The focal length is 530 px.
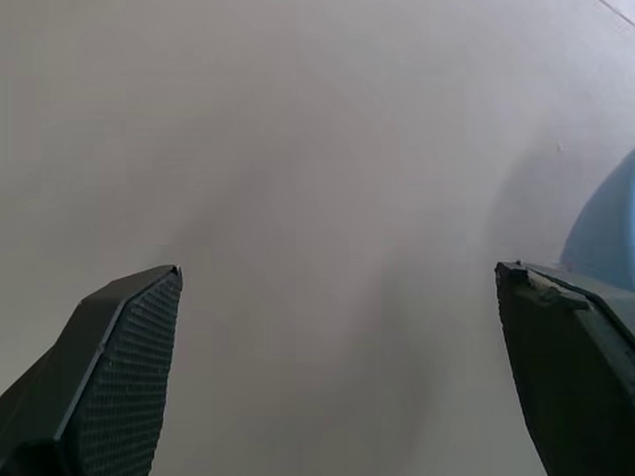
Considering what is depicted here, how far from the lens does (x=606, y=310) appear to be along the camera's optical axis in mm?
72

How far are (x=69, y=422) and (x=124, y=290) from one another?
2.7 cm

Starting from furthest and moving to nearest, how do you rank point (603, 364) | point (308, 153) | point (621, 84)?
point (621, 84), point (308, 153), point (603, 364)

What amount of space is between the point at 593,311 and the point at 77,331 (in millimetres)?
70

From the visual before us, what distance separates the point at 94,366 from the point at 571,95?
0.242 metres

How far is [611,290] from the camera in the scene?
77 millimetres

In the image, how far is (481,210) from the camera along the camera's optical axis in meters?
0.191

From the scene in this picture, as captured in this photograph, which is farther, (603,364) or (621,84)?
(621,84)

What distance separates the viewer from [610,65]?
26.3 centimetres

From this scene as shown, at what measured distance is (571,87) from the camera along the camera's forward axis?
0.801ft

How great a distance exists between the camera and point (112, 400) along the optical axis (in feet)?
0.216

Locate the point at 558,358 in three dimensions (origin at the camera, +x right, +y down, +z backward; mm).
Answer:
(34, 17, -77)

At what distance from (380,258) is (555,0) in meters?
0.190

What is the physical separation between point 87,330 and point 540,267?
0.075 meters

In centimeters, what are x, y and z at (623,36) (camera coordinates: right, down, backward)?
(15.9, -10.5, -27.6)

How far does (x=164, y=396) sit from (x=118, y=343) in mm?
25

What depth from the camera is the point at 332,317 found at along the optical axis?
147 mm

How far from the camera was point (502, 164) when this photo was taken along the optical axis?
205 mm

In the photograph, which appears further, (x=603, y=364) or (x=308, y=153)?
(x=308, y=153)

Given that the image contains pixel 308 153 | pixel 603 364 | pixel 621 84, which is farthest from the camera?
pixel 621 84

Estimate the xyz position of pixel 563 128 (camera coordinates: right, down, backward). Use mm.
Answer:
(106, -47, -229)

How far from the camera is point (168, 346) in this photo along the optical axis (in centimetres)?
9.4
